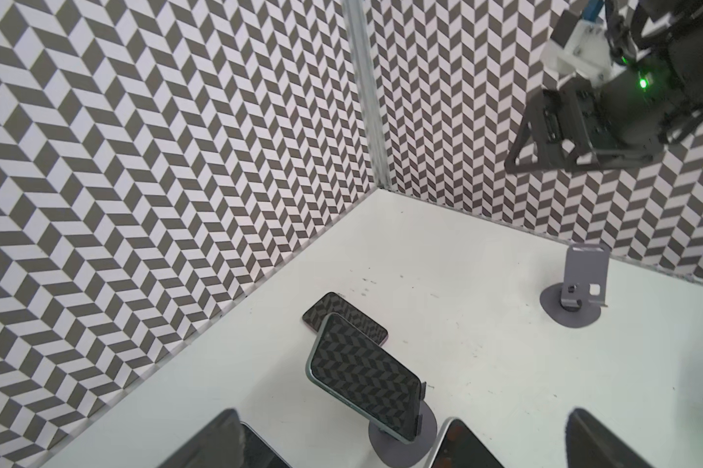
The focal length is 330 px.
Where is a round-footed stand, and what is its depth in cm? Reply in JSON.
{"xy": [402, 456], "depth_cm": 39.3}
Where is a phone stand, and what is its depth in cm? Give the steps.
Pixel: (574, 299)
Opposite edges: (559, 323), (604, 247)
Size in pixels = sqrt((604 - 559)^2 + (323 - 247)^2) = 88 px
Actual size: about 12.6 cm
Depth = focal length * actual size / size in pixels = 330 * 12.6 / 88 = 47.2 cm
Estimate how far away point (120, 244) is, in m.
0.473
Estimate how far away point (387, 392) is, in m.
0.353
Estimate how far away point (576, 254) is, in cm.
45.6
